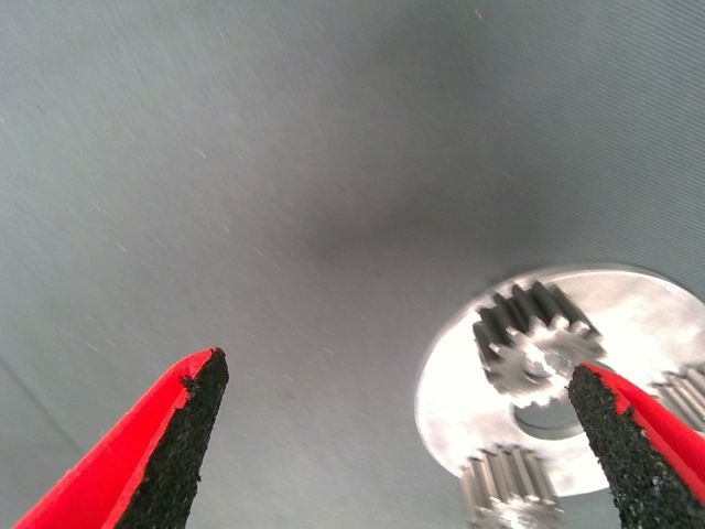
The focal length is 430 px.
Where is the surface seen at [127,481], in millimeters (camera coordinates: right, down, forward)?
(-34, 31, 62)

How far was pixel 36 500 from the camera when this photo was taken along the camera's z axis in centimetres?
23.5

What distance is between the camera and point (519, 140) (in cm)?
14.7

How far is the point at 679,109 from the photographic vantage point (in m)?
0.143

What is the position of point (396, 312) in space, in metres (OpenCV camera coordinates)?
(0.015, 0.018, 0.180)

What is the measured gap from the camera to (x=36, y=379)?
0.196m

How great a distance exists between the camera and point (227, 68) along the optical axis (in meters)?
0.136

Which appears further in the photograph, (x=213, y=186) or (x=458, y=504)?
(x=458, y=504)

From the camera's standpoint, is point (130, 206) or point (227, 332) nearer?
point (130, 206)

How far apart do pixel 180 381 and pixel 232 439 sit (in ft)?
0.500

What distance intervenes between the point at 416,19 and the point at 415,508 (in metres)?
0.238

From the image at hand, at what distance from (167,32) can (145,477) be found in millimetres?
128

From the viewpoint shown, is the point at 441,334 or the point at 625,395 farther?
the point at 441,334

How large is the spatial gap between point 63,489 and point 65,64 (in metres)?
0.134

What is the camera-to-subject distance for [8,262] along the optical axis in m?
0.168

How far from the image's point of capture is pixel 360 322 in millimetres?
182

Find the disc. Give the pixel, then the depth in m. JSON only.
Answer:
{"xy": [650, 320], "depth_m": 0.178}

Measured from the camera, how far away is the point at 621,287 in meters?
0.170
